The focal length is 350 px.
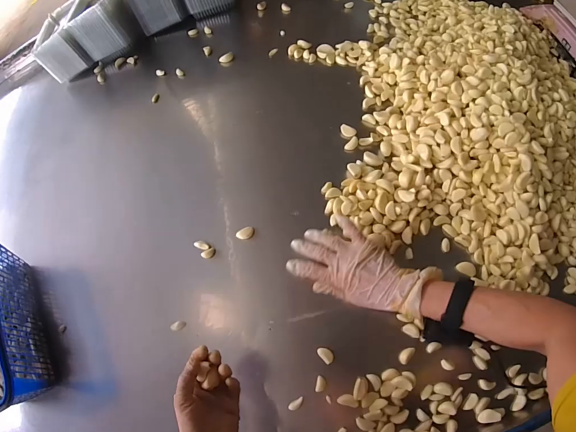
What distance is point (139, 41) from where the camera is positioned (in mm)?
779

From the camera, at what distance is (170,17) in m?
0.732

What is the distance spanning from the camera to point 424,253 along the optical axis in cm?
50.9

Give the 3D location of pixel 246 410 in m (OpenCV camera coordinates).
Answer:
(-0.085, 0.338, 0.540)

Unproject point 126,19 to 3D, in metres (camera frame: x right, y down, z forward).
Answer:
(-0.431, -0.480, 0.708)

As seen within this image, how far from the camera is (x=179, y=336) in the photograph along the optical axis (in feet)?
3.632

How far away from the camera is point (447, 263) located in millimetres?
498

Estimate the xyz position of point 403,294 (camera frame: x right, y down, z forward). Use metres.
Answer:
(0.144, 0.100, 0.419)

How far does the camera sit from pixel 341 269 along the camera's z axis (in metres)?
0.465

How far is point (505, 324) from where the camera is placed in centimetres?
32.3

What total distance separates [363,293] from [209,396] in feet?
0.803

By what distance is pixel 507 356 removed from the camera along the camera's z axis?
42.0cm

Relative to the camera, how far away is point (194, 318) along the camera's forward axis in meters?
1.209
